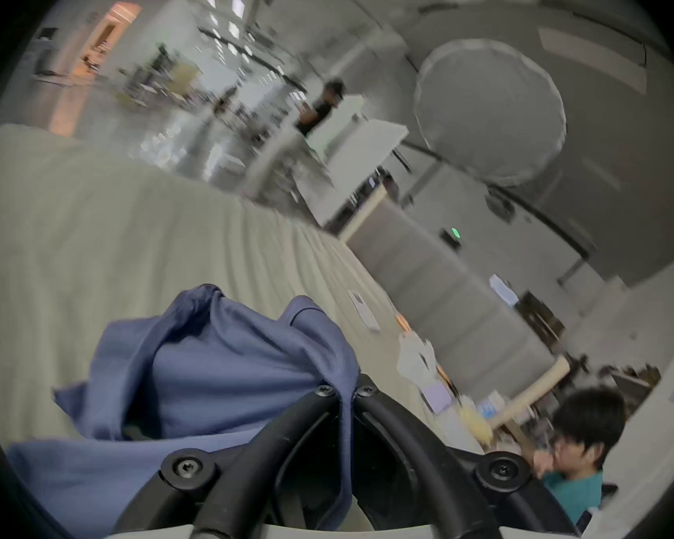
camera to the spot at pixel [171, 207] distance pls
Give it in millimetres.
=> Depth: 475 mm.
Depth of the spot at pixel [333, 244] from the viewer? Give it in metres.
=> It's 1.11 m away.
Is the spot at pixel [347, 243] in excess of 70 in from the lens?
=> No
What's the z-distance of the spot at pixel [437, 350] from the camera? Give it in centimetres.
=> It's about 76 cm away.
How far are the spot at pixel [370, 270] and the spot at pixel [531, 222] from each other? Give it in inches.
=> I'd say 257 in.
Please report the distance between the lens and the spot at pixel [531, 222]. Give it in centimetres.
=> About 465 cm from the camera.
